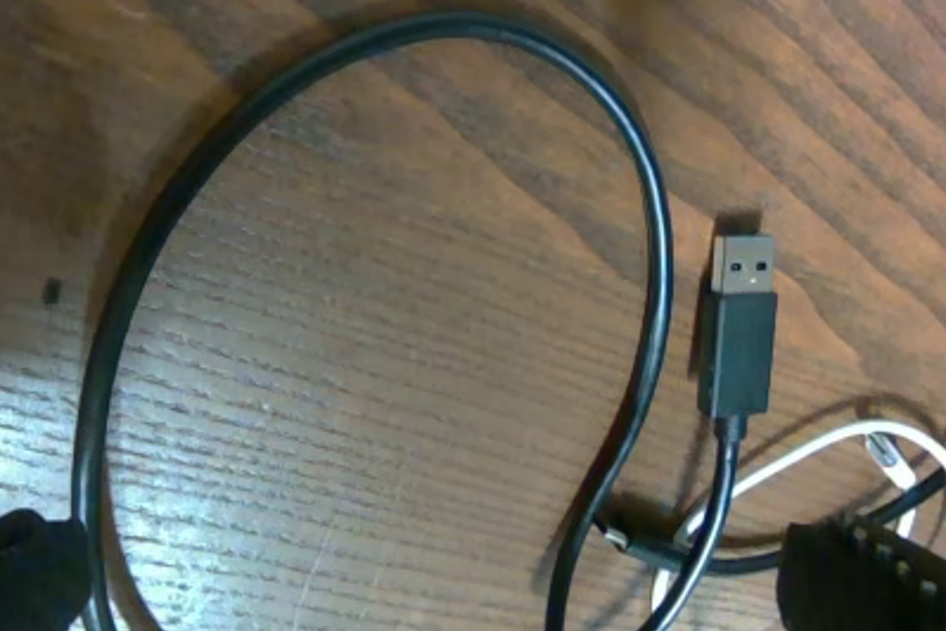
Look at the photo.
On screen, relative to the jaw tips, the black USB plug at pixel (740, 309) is higher.
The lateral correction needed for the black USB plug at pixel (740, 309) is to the right.
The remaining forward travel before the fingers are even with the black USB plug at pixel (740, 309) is 7.5 centimeters.
